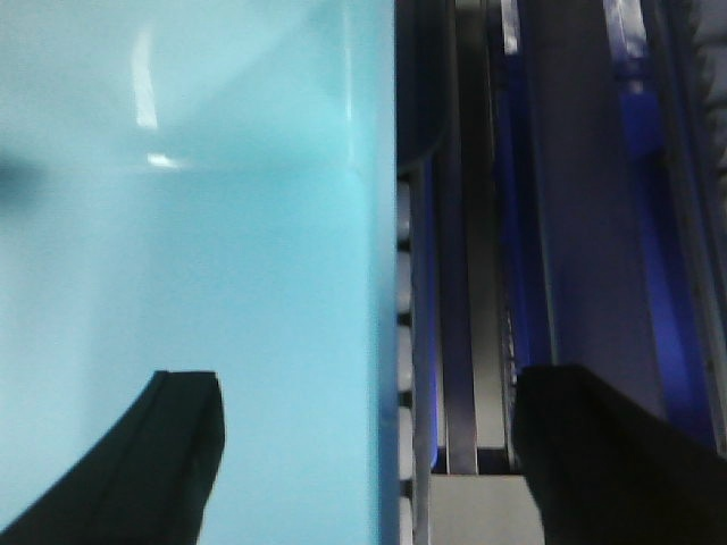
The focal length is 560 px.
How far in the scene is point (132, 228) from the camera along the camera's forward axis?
0.228 metres

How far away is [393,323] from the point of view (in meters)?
0.124

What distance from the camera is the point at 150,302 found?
0.717 feet

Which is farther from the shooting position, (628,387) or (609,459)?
(628,387)

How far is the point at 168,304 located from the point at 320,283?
0.194ft

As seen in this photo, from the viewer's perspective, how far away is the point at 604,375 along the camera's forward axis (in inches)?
8.80

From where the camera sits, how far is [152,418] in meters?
0.091

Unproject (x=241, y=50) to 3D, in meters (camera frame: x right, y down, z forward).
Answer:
(-0.044, -0.075, 0.206)

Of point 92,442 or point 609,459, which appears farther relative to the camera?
point 92,442

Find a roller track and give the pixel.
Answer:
(404, 296)

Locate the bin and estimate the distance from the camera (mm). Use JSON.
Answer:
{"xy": [169, 262], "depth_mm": 223}

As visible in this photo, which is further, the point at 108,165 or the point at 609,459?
the point at 108,165

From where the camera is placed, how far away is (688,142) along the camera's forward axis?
25.8 centimetres

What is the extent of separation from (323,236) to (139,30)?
0.100 meters

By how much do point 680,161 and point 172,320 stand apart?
0.753ft

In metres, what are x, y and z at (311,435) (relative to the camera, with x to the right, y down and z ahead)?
(-0.020, 0.070, 0.218)

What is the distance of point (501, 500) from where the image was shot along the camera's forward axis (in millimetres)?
224

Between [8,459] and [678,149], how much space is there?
0.304 m

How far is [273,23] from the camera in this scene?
19.5 cm
